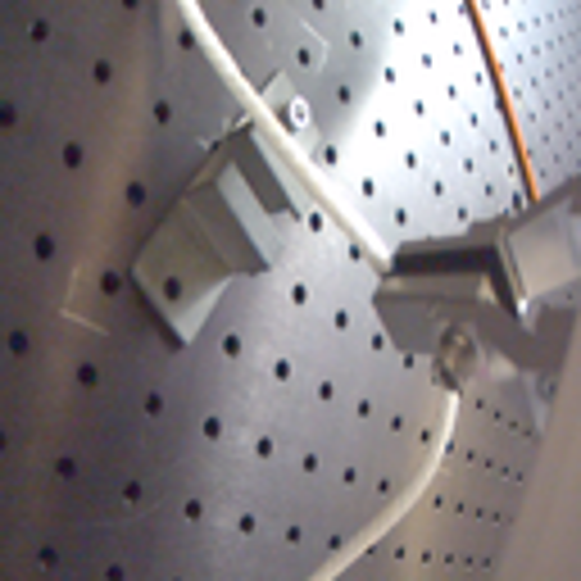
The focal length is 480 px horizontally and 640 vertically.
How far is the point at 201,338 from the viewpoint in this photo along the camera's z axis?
0.17m

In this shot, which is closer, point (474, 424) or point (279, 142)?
point (279, 142)

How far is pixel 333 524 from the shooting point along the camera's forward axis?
21.0 cm

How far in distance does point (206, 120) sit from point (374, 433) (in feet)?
0.44

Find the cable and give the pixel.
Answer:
(324,197)

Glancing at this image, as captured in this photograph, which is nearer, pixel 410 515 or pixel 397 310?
pixel 397 310

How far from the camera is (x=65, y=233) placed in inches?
5.59

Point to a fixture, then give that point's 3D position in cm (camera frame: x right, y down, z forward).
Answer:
[215,233], at (-2.7, -1.6, 16.3)

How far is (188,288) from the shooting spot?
0.16 m

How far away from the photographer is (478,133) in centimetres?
28.0

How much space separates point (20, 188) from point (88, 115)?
29 millimetres

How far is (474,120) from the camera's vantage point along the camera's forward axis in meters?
0.28

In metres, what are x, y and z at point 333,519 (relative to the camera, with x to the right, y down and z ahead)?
(0.018, 0.078, 0.210)

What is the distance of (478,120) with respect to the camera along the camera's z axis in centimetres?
28.0

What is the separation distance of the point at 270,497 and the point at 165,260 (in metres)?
0.08

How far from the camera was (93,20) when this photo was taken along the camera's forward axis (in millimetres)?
144

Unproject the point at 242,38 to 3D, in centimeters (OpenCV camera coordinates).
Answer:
(-2.1, -7.7, 18.0)

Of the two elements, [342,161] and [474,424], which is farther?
[474,424]

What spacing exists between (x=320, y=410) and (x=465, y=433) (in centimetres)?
11.7
